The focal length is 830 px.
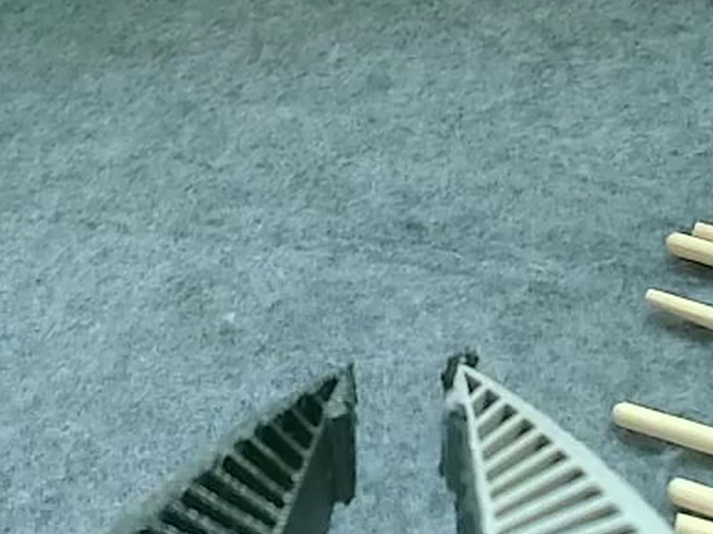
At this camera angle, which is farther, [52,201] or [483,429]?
[52,201]

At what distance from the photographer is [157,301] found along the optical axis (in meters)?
0.260

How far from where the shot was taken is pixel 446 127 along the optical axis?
0.260 meters

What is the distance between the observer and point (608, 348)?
0.200 meters

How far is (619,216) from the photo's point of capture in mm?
219

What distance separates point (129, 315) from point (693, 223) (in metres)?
0.166

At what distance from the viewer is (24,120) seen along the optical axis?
34.4 cm

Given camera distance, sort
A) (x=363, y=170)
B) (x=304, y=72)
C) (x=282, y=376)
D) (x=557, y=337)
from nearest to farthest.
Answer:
1. (x=557, y=337)
2. (x=282, y=376)
3. (x=363, y=170)
4. (x=304, y=72)

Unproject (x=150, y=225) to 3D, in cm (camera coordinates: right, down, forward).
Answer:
(-6.9, -1.4, 28.1)

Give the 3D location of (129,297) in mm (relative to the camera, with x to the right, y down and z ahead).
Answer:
(-72, 10, 265)

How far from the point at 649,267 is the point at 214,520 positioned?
5.73 inches

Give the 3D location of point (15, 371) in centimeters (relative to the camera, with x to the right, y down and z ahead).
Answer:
(-10.6, 3.2, 26.4)

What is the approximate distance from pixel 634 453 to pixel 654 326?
0.107ft

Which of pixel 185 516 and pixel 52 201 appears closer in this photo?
pixel 185 516

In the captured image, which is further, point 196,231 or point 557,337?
point 196,231

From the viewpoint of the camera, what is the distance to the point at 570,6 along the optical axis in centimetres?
27.1

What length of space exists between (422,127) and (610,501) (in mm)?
182

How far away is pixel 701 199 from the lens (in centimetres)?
21.4

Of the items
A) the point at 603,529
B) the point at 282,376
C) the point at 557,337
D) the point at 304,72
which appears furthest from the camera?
the point at 304,72

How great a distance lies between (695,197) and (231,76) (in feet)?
0.577

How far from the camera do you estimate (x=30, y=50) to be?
37.5cm

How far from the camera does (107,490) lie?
227 mm

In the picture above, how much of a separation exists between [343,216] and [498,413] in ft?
0.454
